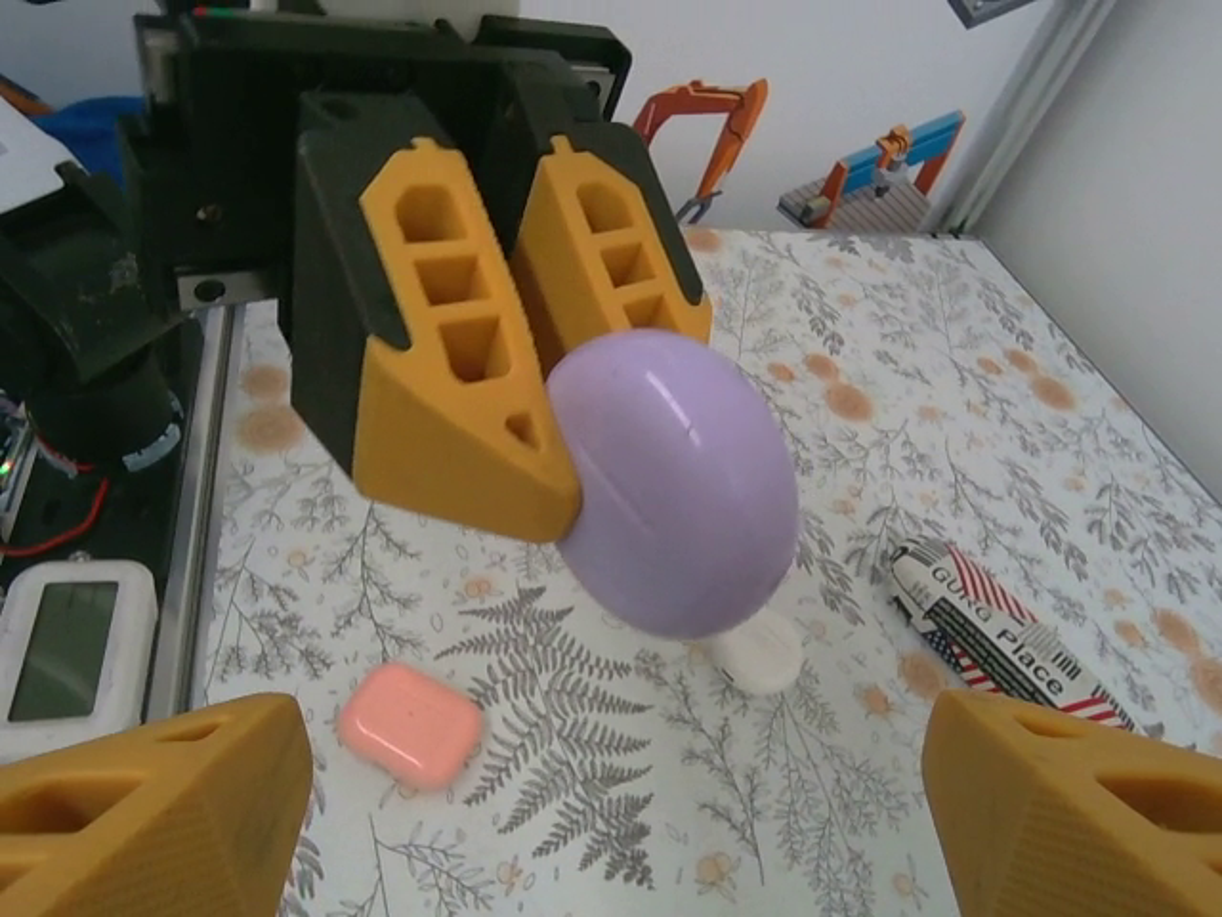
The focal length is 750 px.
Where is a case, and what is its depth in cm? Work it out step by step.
Location: (678, 488)
Edges: (663, 331), (688, 636)
Size in the image = sqrt((688 - 663)^2 + (636 - 331)^2) = 306 px
True size: about 4.5 cm
Distance = focal length * true size / size in the image = 750 * 4.5 / 306 = 11.0 cm
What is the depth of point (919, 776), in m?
0.39
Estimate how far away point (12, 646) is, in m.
0.31
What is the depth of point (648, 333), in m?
0.11
